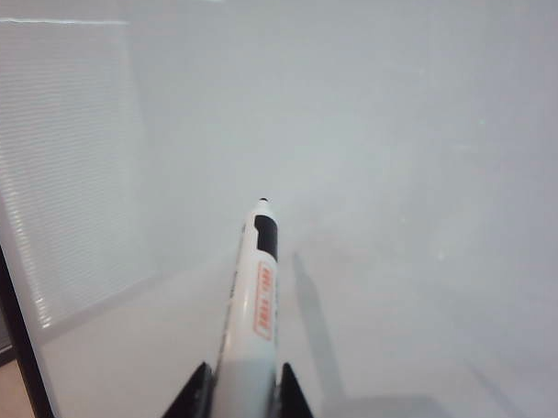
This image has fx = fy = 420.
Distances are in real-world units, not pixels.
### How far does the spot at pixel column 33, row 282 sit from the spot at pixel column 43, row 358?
about 0.142 m

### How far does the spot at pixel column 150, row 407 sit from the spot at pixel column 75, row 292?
about 0.165 m

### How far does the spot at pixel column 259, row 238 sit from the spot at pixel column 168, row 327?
about 0.303 m

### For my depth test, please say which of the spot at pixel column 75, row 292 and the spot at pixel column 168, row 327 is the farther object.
the spot at pixel column 75, row 292

